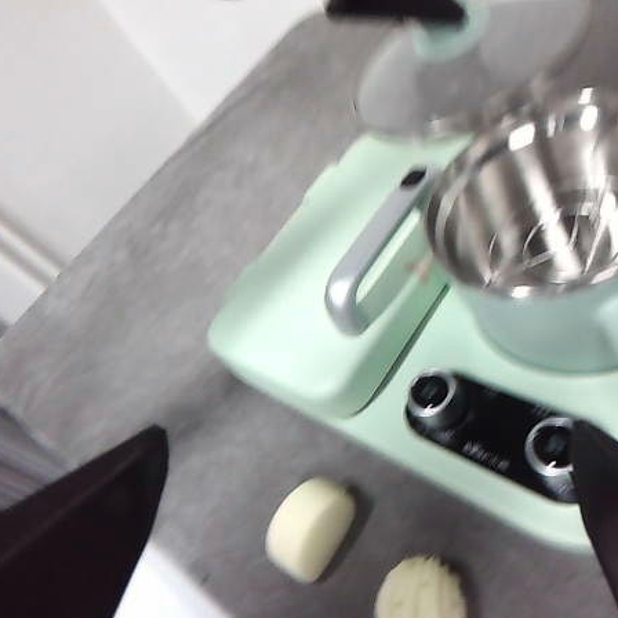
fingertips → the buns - 31 cm.
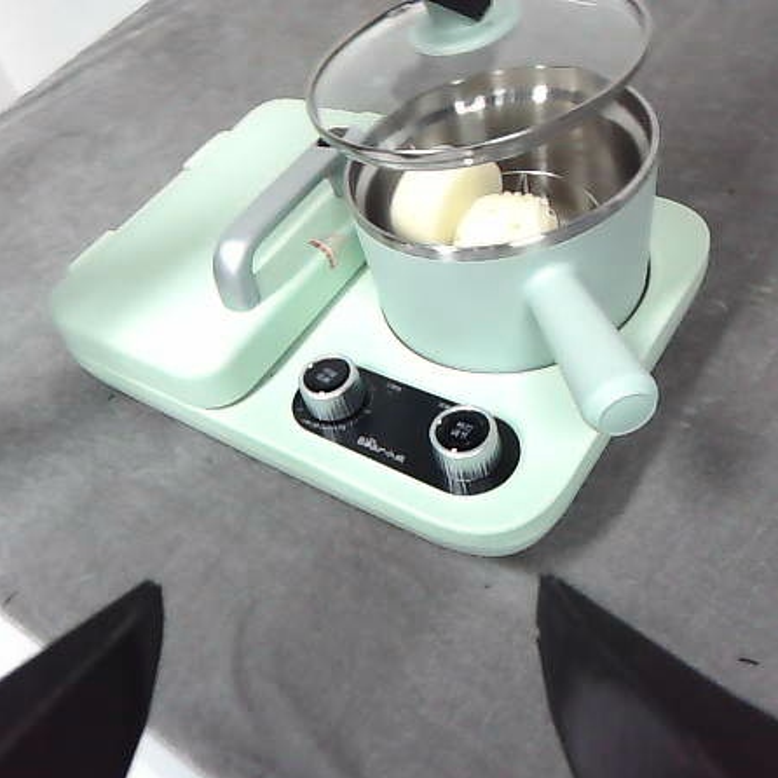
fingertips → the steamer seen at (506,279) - 27 cm.
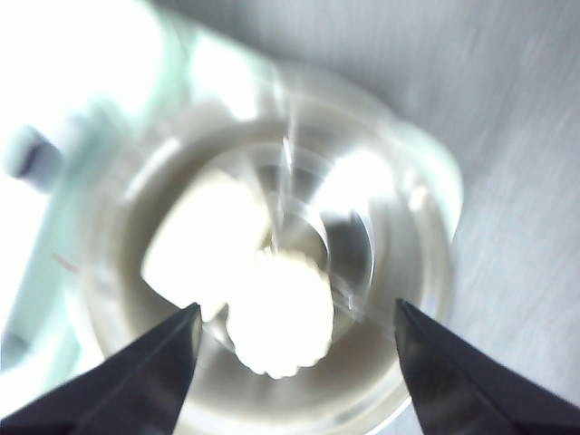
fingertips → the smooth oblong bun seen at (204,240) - 7 cm.
